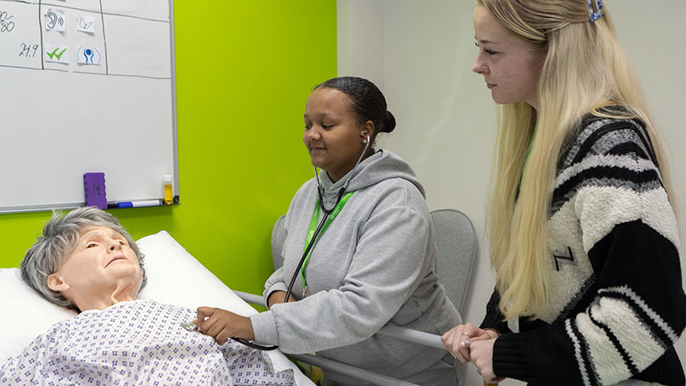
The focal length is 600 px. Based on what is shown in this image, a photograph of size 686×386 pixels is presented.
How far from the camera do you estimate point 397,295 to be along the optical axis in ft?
4.67

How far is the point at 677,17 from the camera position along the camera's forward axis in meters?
2.07

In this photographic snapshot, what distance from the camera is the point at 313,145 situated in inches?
63.2

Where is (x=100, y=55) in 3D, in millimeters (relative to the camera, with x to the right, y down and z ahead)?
(-842, -479, 2052)

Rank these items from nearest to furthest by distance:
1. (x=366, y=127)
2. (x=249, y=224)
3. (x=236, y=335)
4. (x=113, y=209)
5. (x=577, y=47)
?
(x=577, y=47) < (x=236, y=335) < (x=366, y=127) < (x=113, y=209) < (x=249, y=224)

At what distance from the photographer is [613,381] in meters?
0.98

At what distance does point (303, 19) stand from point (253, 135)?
615mm

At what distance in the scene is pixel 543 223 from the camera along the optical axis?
105 centimetres

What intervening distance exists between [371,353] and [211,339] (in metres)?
0.46

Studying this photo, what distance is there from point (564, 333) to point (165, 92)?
1.72 meters

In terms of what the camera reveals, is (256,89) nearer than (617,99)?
No

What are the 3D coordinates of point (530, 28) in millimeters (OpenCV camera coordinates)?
(328, -289, 1061)

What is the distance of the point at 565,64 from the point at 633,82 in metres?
0.14

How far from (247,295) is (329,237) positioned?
0.51 metres

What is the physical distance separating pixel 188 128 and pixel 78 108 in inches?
16.7

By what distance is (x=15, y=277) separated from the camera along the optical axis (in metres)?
1.53

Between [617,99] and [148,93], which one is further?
[148,93]

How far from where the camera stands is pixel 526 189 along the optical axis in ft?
3.52

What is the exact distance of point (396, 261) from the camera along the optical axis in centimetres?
142

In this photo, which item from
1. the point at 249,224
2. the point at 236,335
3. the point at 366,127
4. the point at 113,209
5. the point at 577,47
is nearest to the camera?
the point at 577,47

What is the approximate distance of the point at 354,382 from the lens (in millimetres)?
1645

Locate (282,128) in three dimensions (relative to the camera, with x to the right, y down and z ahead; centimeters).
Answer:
(-27, -29, 266)

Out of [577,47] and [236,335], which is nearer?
[577,47]
